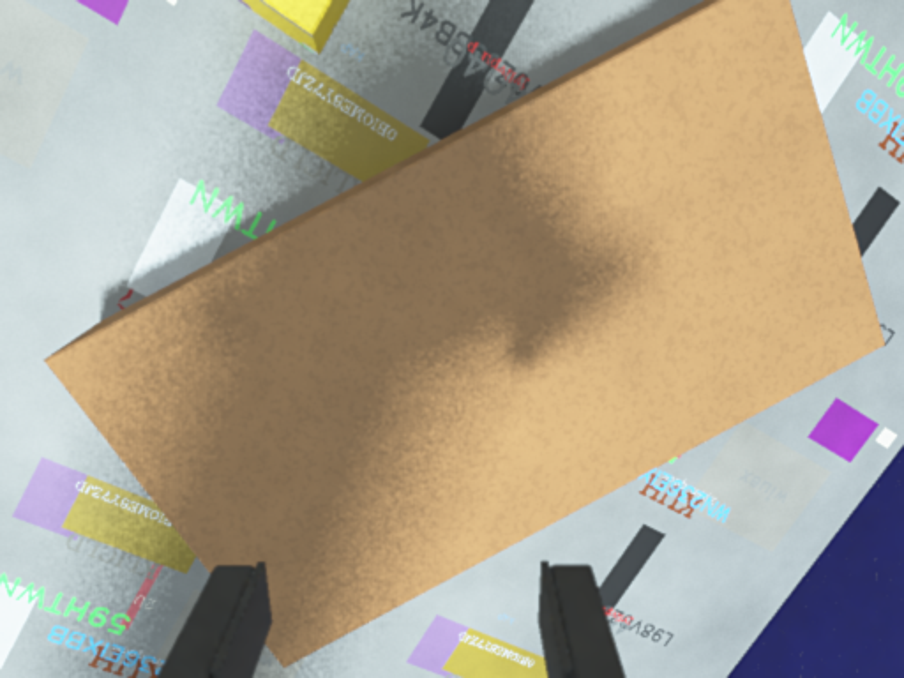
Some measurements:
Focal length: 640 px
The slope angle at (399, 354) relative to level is 0°.
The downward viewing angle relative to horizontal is 72°.
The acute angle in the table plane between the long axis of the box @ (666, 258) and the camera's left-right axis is 27°.
